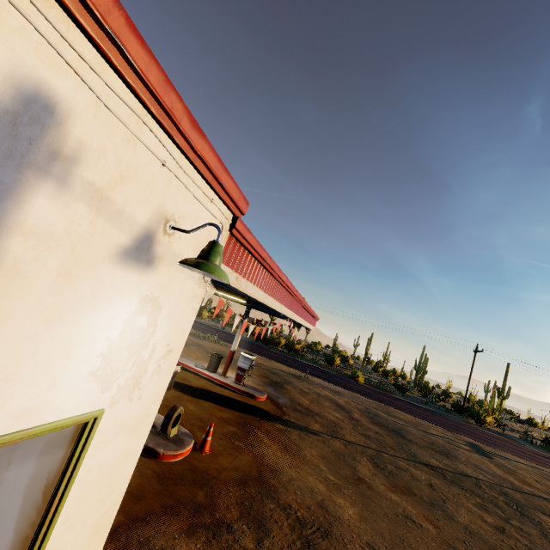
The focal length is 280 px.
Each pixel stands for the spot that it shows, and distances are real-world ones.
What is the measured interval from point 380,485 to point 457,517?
2.26m

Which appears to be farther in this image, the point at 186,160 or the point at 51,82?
the point at 186,160

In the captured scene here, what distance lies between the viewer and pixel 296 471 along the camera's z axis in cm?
779

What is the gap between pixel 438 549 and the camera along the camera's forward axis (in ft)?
21.3

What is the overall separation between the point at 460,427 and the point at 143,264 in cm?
2945

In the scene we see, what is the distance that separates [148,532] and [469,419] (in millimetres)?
37017

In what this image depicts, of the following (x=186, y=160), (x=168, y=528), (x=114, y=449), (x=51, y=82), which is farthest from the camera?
(x=168, y=528)

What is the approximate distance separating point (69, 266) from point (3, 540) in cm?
201

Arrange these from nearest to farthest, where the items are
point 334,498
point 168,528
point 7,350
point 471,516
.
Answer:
point 7,350 < point 168,528 < point 334,498 < point 471,516

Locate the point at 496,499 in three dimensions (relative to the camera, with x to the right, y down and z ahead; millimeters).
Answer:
(8437, 8568, 10484)

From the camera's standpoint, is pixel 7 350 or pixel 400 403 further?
pixel 400 403

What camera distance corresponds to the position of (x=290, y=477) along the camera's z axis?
736 cm

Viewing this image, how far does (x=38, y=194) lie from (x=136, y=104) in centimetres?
87

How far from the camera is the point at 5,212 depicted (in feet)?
4.49

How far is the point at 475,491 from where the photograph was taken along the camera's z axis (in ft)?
35.1

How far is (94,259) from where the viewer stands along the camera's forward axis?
1.89 m

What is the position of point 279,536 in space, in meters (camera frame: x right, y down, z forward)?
(0.09, 4.91, 5.16)

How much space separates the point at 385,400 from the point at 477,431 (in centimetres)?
889

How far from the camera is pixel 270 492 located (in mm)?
6414

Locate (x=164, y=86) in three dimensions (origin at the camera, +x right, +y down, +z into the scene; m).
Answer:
(-0.77, -1.31, 1.91)

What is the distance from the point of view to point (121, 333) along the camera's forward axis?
91.0 inches

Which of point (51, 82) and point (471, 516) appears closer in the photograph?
point (51, 82)

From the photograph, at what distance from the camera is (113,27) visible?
1503mm
